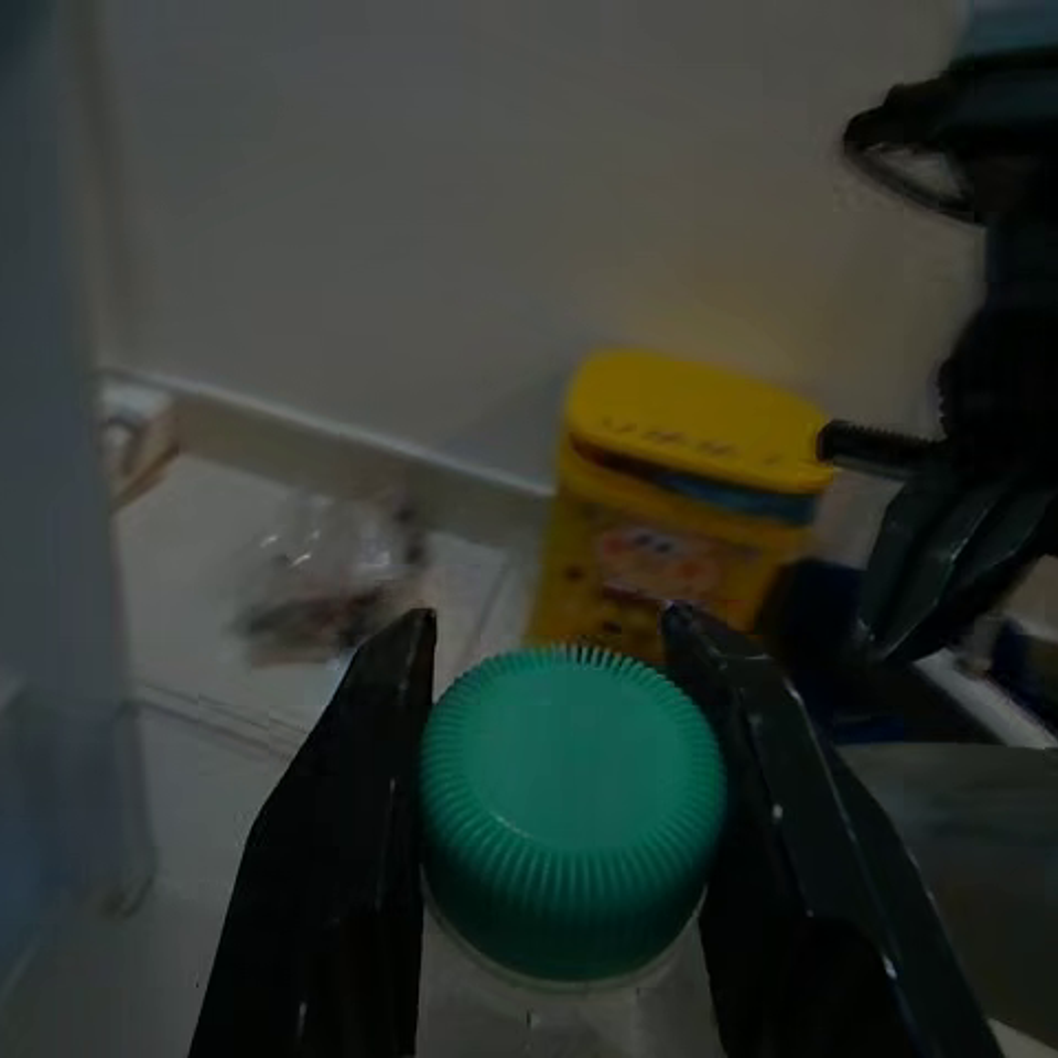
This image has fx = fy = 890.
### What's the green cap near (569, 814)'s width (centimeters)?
It measures about 2.6 cm.

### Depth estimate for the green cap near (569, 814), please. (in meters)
Approximately 0.071 m.

